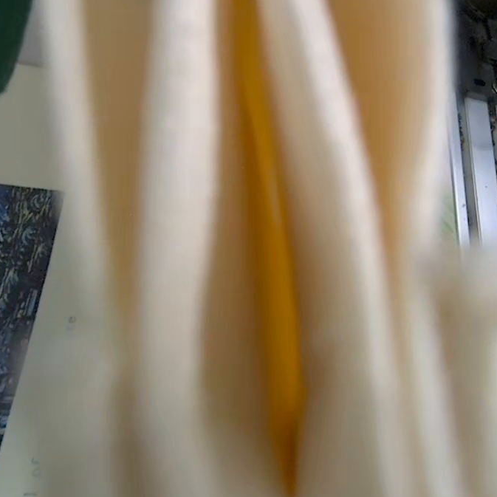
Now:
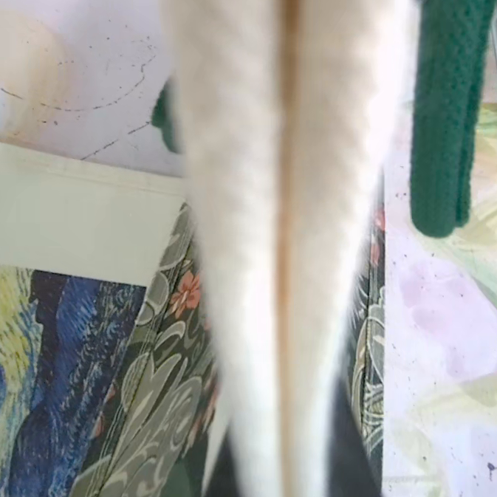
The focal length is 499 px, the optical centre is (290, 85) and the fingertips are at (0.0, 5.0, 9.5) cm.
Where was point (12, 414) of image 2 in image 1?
out of view
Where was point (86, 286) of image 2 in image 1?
out of view
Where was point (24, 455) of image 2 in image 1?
out of view
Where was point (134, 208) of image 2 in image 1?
[48, 110]
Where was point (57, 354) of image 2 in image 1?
out of view
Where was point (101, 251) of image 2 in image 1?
[12, 156]
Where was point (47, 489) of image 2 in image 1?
out of view
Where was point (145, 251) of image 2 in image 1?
[62, 155]
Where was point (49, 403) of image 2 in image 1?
out of view
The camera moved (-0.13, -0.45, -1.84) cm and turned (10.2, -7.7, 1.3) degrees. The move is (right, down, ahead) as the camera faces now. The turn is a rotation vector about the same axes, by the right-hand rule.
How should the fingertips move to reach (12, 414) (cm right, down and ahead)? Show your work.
In image 1: out of view, so can't triangulate
Depth by eye ≈ 25.9 cm
Right of the camera ≈ -14.4 cm
Down from the camera ≈ 16.0 cm
From the fingertips = (right, down, depth) − fingertips = (-14.4, 16.0, 25.9) − (0.0, 5.0, 9.5) = (-14.4, 11.0, 16.4) cm
Between the fingers? no
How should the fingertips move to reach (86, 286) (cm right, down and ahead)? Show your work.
In image 1: out of view, so can't triangulate
Depth by eye ≈ 29.7 cm
Right of the camera ≈ -12.1 cm
Down from the camera ≈ 11.2 cm
From the fingertips = (right, down, depth) − fingertips = (-12.1, 11.2, 29.7) − (0.0, 5.0, 9.5) = (-12.1, 6.2, 20.2) cm
Between the fingers? no
